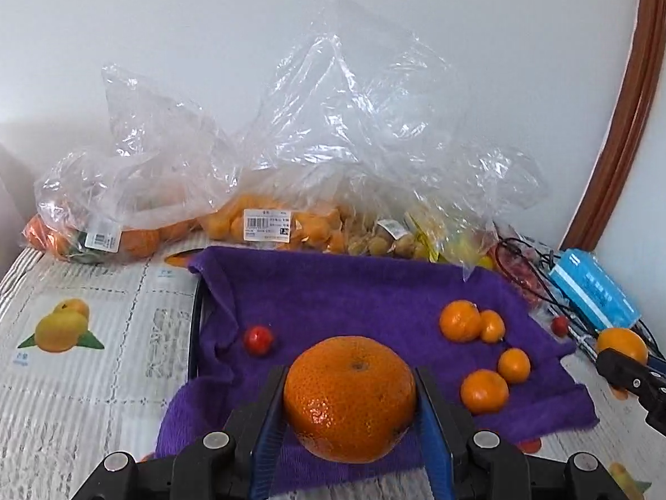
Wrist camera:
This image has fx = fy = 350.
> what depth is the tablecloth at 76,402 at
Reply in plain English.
Roughly 0.176 m.
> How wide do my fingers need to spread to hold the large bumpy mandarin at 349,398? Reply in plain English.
Looks like 0.040 m.
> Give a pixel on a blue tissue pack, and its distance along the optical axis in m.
594,293, 0.410 m
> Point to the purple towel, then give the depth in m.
356,301, 0.347 m
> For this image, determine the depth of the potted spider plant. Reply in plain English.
No potted spider plant in view, so I can't say.
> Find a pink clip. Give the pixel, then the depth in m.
I'd need a view that shows the pink clip, and this one doesn't.
